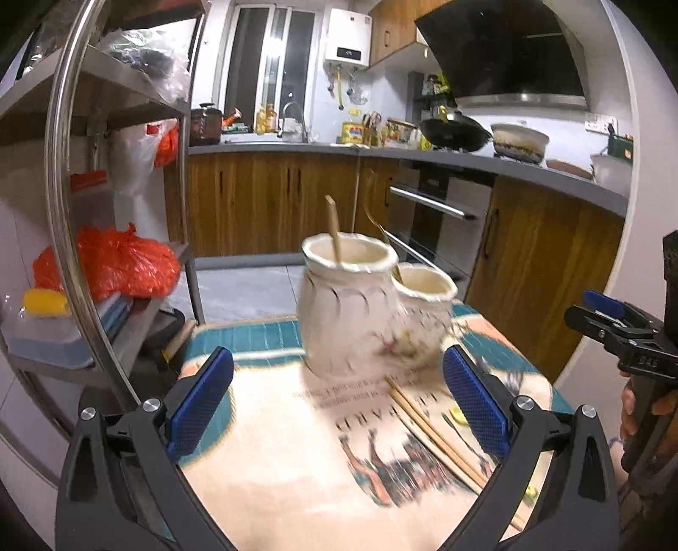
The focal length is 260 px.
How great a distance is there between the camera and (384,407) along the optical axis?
0.229 meters

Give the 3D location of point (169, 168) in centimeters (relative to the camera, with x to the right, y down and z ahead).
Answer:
(-97.0, -64.1, 119.5)

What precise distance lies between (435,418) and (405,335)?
0.091 m

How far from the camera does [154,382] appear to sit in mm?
546

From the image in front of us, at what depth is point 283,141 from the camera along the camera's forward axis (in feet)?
5.578

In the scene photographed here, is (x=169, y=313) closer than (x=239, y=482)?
No

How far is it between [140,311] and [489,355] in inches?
22.78

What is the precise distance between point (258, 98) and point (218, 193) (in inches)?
40.42

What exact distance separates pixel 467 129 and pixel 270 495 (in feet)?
4.247

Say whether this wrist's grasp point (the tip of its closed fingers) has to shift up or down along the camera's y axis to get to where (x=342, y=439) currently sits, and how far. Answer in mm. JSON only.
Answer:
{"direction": "down", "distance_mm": 104}

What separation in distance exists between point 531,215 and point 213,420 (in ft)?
2.360

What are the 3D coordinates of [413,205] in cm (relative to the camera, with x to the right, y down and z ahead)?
(32.0, -29.8, 101.6)

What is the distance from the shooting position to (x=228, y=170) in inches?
51.89

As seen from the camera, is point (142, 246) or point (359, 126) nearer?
point (142, 246)

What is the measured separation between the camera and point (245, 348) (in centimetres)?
28.0

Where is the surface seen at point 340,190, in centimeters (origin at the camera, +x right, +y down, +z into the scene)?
(2.6, -54.6, 156.0)

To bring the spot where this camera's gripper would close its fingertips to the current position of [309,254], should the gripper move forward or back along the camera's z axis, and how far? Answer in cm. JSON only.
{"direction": "forward", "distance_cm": 8.2}

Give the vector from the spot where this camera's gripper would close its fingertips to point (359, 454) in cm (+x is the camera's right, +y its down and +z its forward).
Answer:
(2.0, 11.2, 4.9)

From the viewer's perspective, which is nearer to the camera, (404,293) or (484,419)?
(484,419)

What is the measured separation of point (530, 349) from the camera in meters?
0.507

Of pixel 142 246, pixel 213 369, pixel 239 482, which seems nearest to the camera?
pixel 213 369

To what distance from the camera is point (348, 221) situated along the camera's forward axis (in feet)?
5.489

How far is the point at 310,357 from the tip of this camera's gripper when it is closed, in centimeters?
13.3

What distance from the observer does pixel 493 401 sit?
0.067 m

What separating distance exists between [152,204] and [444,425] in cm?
149.9

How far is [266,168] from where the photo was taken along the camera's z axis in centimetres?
138.1

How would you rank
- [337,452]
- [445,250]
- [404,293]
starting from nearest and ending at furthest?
[337,452]
[404,293]
[445,250]
